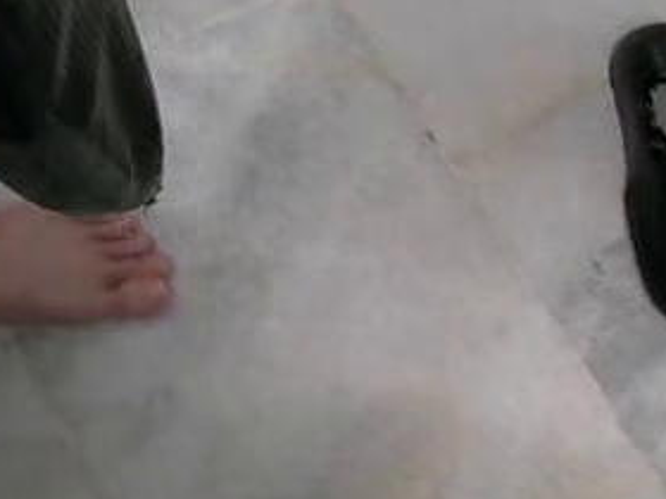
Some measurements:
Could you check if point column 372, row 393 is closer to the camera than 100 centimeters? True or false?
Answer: true
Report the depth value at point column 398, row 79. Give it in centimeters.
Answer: 62.3
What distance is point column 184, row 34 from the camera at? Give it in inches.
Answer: 25.2
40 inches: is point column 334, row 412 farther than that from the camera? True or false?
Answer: false
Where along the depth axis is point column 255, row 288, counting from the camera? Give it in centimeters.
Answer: 63.0
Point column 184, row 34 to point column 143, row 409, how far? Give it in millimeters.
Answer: 247
